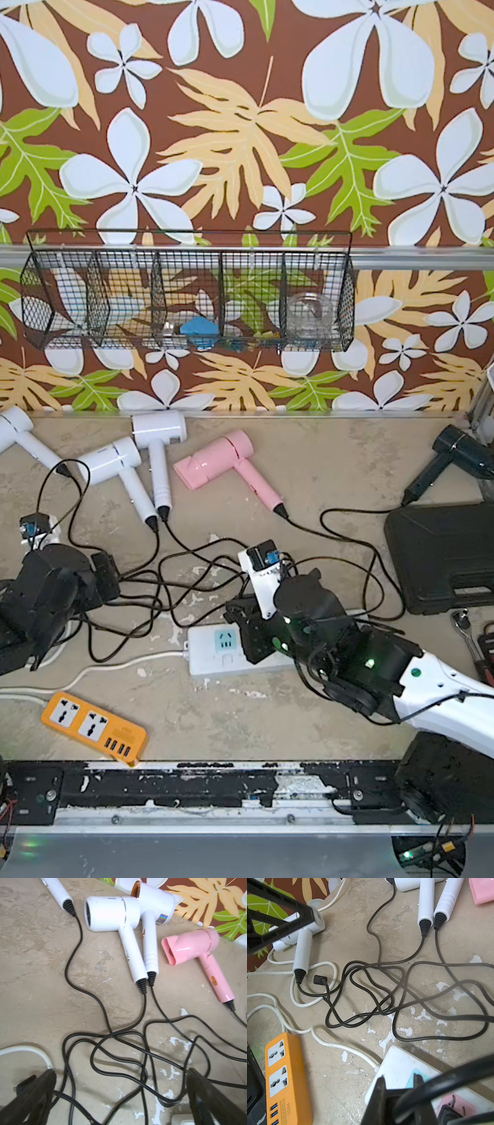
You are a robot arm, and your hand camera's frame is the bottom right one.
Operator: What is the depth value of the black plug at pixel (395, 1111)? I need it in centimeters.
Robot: 7.7 cm
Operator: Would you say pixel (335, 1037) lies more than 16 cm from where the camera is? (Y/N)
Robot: Y
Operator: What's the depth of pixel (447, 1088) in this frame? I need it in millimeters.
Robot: 62 mm
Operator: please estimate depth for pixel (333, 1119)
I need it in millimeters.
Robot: 268 mm
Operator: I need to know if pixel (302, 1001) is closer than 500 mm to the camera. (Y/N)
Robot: Y
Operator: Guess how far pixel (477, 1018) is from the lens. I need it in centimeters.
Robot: 22.8 cm
